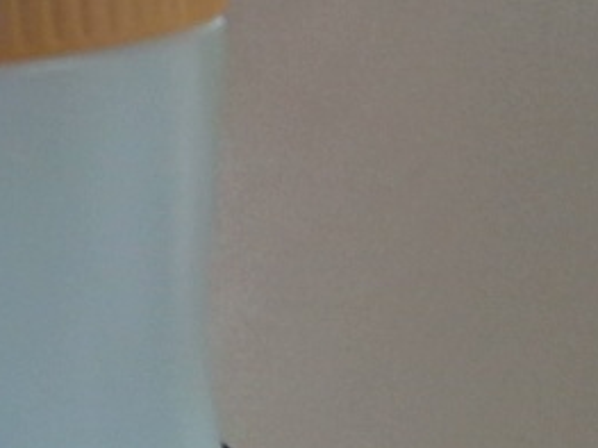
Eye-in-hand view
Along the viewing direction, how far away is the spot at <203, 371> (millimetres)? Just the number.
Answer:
334
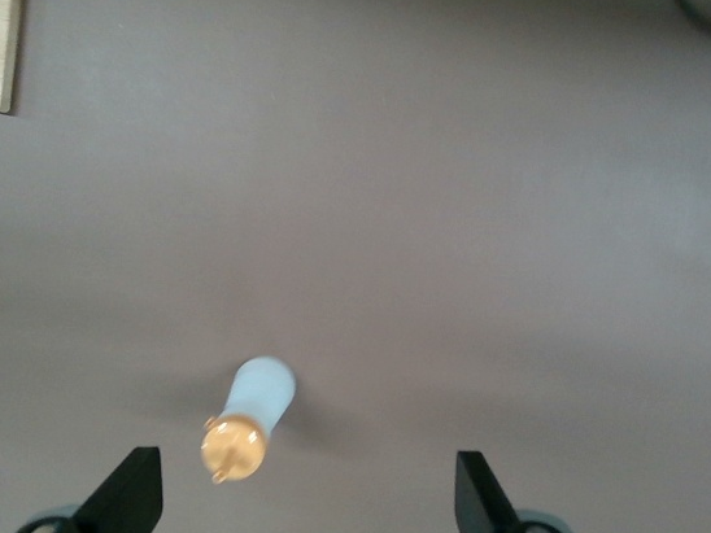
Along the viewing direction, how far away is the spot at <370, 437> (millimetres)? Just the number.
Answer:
588
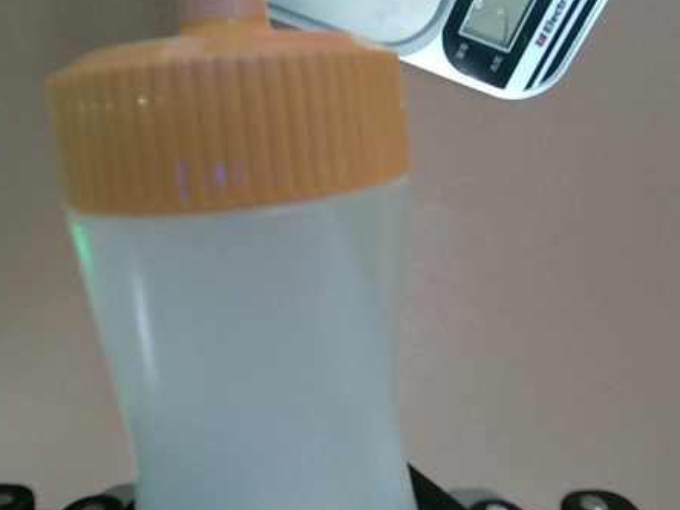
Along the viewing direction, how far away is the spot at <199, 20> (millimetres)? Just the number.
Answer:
91
